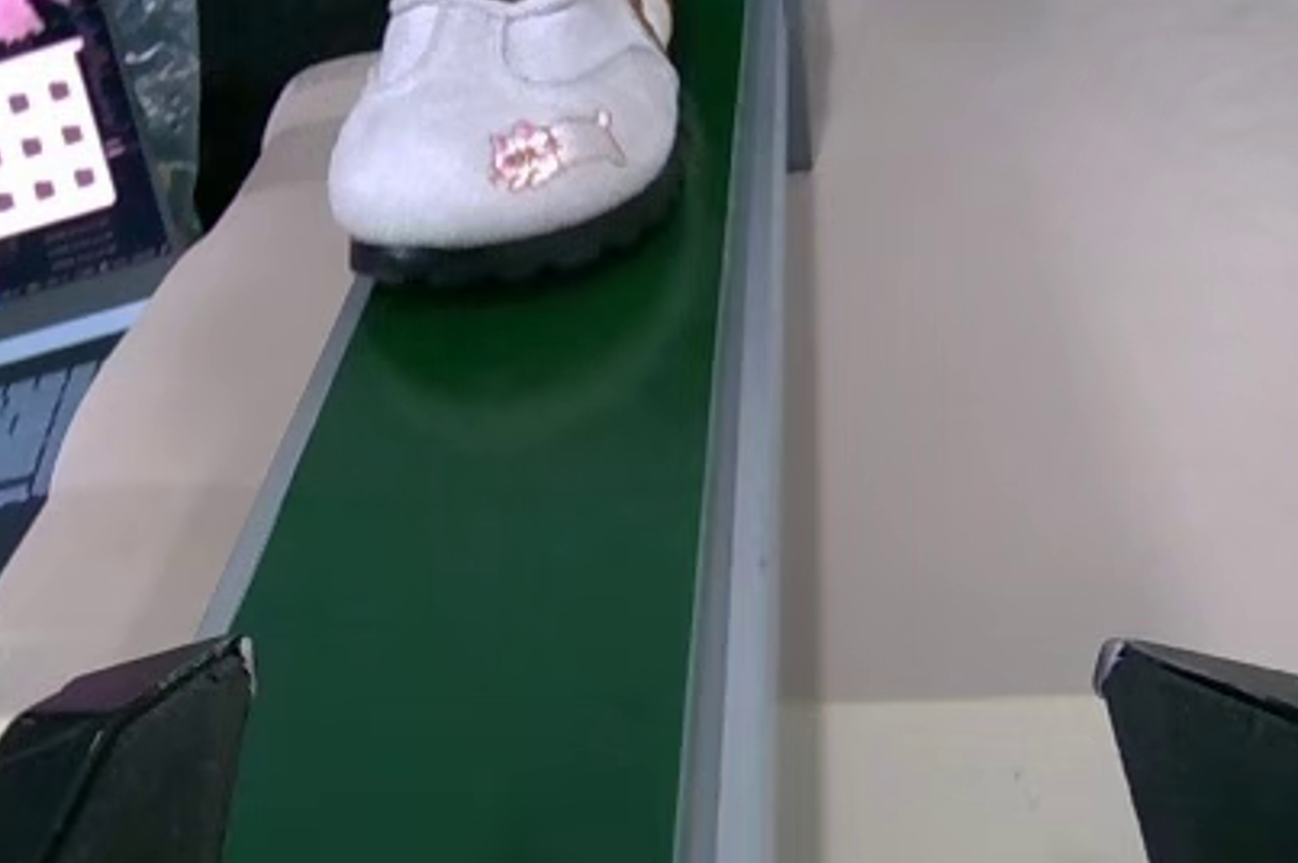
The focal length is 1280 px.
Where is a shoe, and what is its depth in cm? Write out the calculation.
Location: (507, 143)
Opposite edges: (375, 64), (671, 64)
Size in the image = 671 − 375 = 296 px
Real size ≈ 6.7 cm
Depth = focal length × real size / size in the image = 1280 × 6.7 / 296 = 29.0 cm
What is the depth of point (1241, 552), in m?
0.268
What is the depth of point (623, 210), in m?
0.273
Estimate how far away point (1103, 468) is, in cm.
29.5
